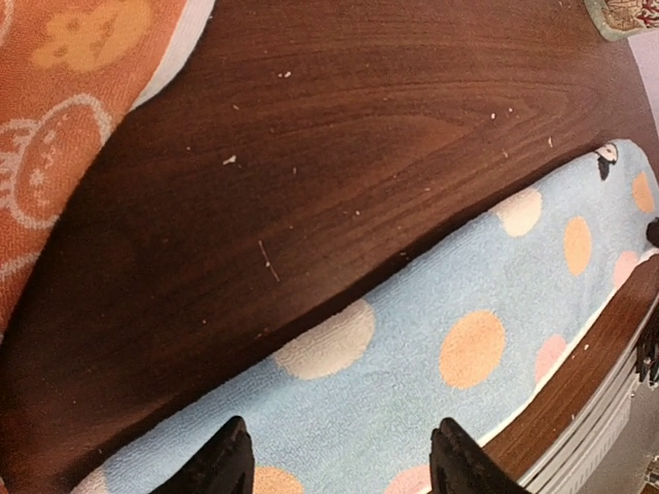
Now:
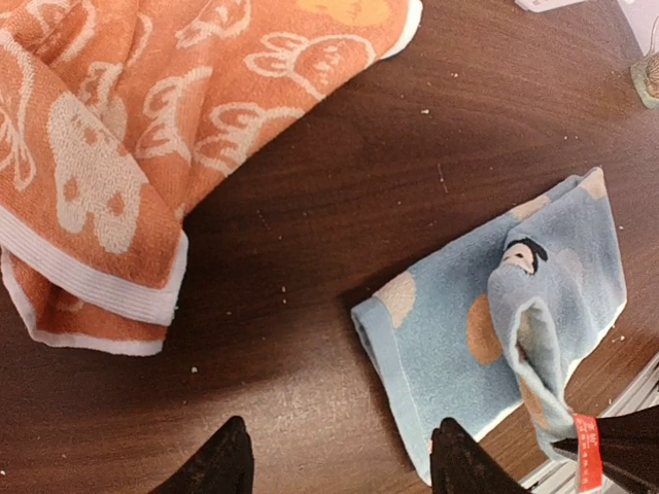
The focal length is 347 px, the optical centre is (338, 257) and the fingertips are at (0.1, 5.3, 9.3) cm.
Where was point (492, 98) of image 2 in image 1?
[358, 91]
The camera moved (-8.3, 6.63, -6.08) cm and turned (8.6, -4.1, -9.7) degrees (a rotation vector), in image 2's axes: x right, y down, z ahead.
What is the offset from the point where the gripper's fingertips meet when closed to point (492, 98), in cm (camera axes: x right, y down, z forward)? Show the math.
Same point in image 1: (358, 91)
Lens distortion: too large to triangulate
Depth ≈ 22.3 cm
Right of the camera ≈ 11.5 cm
Down from the camera ≈ -11.9 cm
Offset = (right, down, depth) − fingertips = (11.5, -11.9, 22.3) − (0.1, 5.3, 9.3) = (11.4, -17.2, 13.0) cm
Would the fingertips close on that exact spot? no
